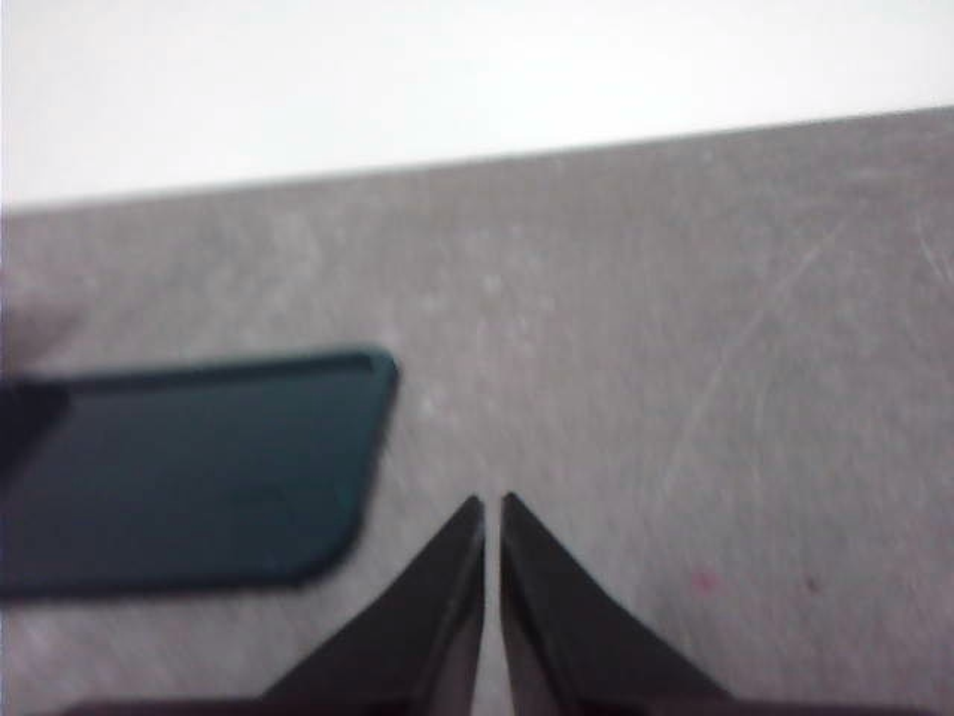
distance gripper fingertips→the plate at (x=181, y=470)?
264mm
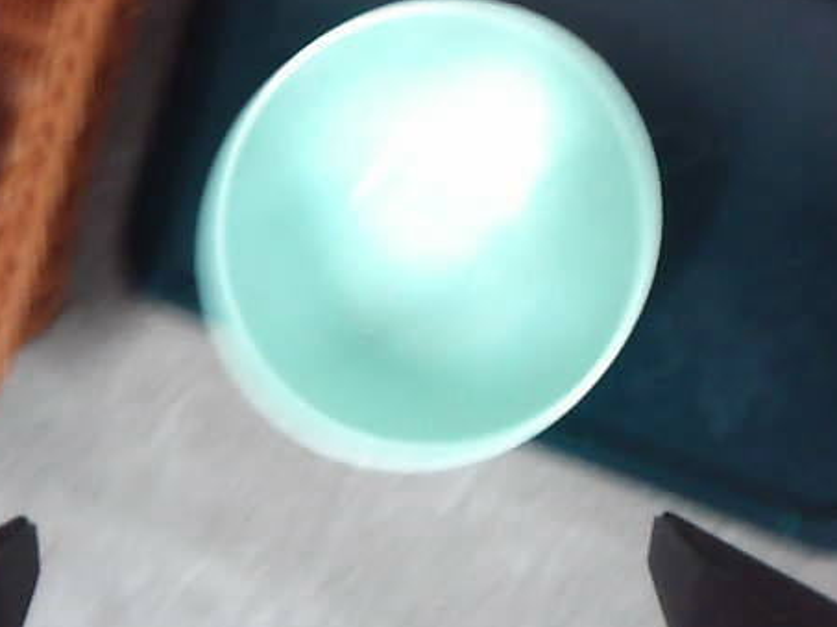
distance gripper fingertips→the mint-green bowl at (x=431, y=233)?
166mm
